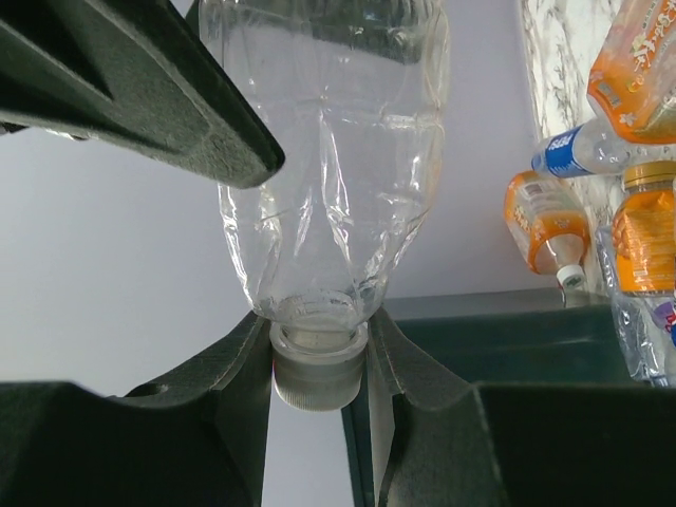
**Question:** Set the gripper width for the small orange bottle @ 545,219: how wide is it?
**Answer:** That'd be about 11cm.

**Question:** depth of the small orange bottle @ 545,219
**Answer:** Its depth is about 55cm.

